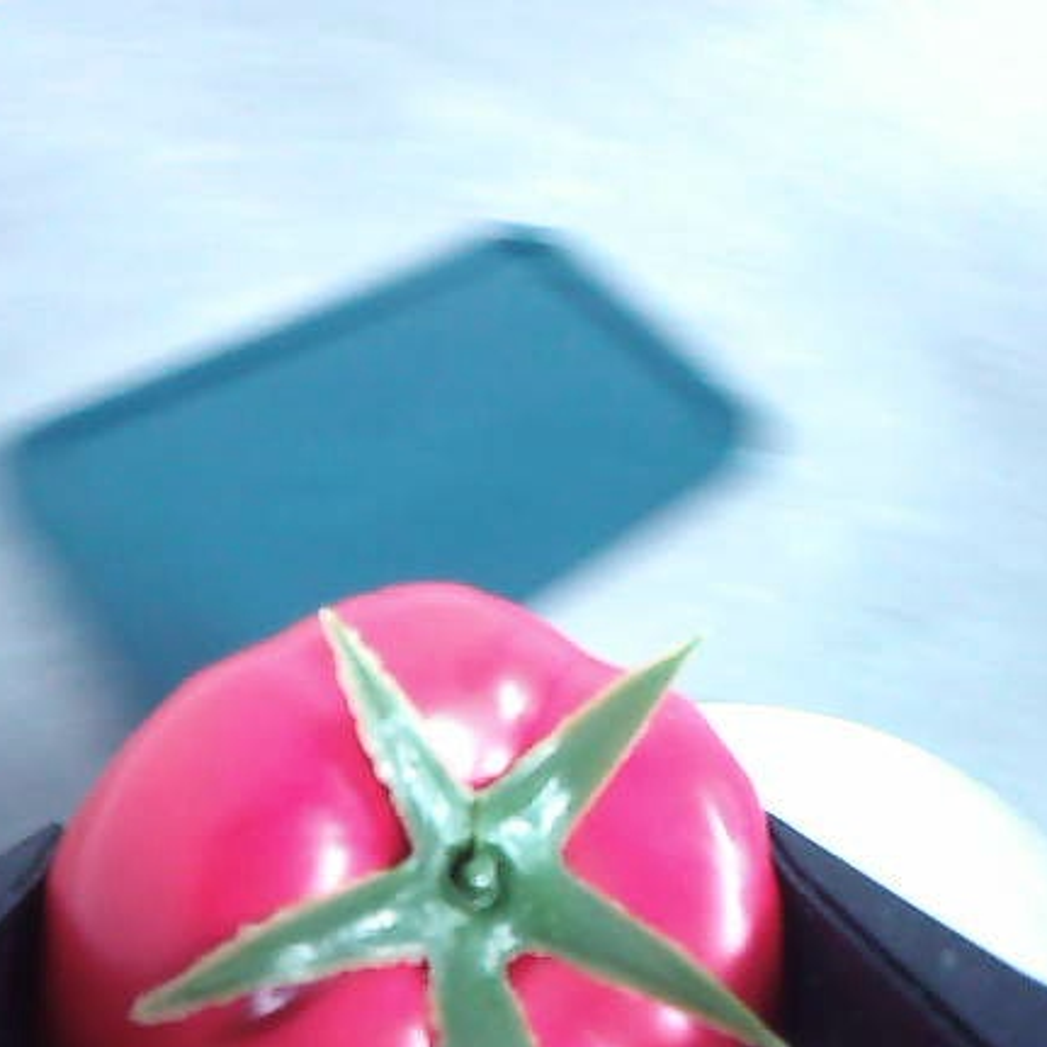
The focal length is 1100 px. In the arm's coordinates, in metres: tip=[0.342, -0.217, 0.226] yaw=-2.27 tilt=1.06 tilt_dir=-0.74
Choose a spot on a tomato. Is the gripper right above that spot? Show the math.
Tomato: pixel (421, 902)
Where the gripper would land: (423, 849)
Offset right in the image ≈ -0.002 m
Offset up in the image ≈ -0.020 m
Image right, in the arm's axes = (cos(yaw), sin(yaw)) = (cos(-2.27), sin(-2.27)) = (-0.644, -0.765)
Image up, in the arm's axes = (-sin(yaw), cos(yaw)) = (0.765, -0.644)
Move = offset right × image right + offset up × image up = -0.002 × (-0.644, -0.765) + (-0.020) × (0.765, -0.644) = (-0.014, 0.014) m
New position = tip + move = (0.342, -0.217) + (-0.014, 0.014) = (0.328, -0.203) m
Length of the move = √((-0.014)² + 0.014²) = 0.01980 m
Lined up (within 0.02 m)? 0.01980 < 0.02, so yes
